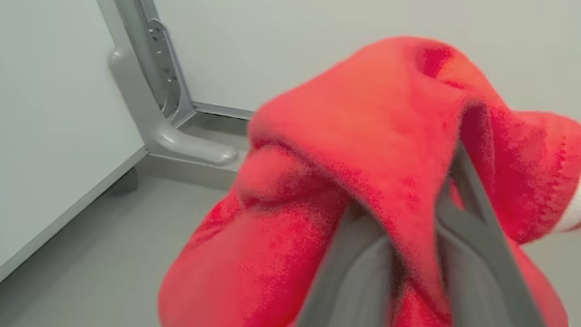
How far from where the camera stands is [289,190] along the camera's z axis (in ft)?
0.33

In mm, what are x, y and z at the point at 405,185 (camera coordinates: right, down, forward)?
(20, 4, 87)

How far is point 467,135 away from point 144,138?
808mm

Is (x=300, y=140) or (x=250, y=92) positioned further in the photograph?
(x=250, y=92)

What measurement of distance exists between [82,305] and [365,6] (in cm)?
55.3

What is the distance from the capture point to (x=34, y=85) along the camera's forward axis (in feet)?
2.31

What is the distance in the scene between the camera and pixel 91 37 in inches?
29.63

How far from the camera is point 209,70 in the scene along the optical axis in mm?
902

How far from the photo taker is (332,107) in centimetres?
9.9

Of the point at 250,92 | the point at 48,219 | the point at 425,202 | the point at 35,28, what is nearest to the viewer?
the point at 425,202

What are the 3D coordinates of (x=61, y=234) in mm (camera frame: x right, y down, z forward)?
(-347, 106, 897)

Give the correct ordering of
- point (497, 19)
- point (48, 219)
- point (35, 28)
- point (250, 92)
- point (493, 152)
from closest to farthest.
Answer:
point (493, 152) < point (497, 19) < point (35, 28) < point (48, 219) < point (250, 92)

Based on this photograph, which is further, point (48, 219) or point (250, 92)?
point (250, 92)

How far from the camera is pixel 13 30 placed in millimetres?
663

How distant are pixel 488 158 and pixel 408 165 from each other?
0.098 feet

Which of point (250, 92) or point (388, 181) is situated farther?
point (250, 92)

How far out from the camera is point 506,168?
0.12 meters

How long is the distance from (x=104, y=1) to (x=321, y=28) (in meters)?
0.30

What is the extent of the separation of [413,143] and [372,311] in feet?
0.11

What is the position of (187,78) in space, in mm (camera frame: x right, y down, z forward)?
(-176, -152, 942)

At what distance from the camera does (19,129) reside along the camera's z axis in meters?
0.70

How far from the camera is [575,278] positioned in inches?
24.27

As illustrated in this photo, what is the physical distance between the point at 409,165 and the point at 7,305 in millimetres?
839
